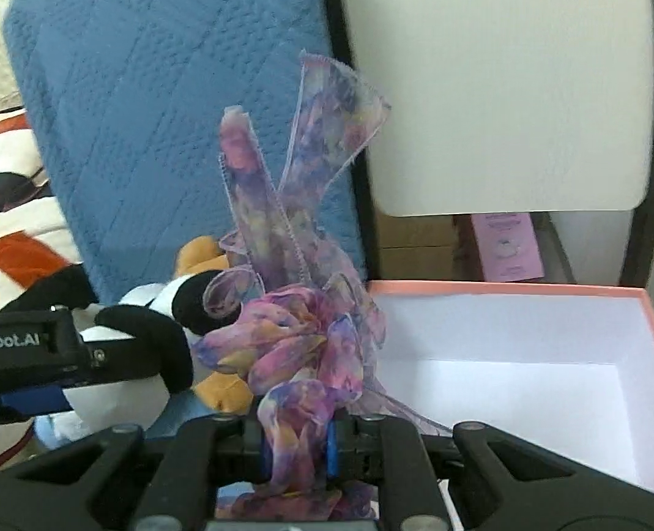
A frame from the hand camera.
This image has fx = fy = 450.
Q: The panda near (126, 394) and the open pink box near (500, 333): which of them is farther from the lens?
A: The open pink box.
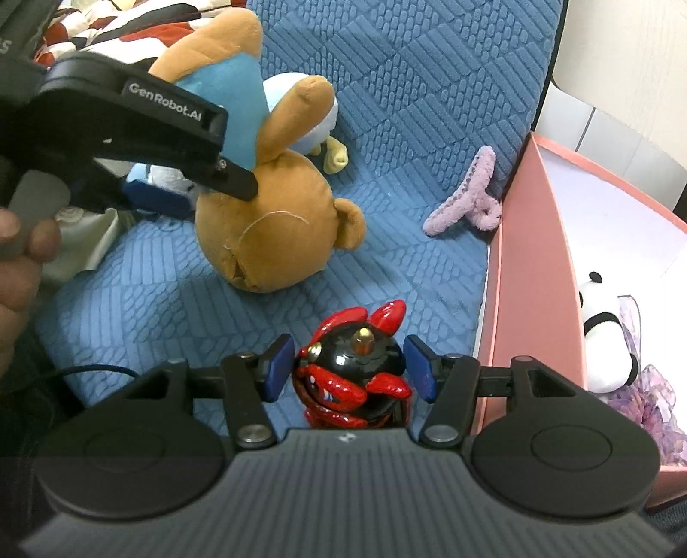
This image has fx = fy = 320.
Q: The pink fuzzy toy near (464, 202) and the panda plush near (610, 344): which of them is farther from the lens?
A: The pink fuzzy toy.
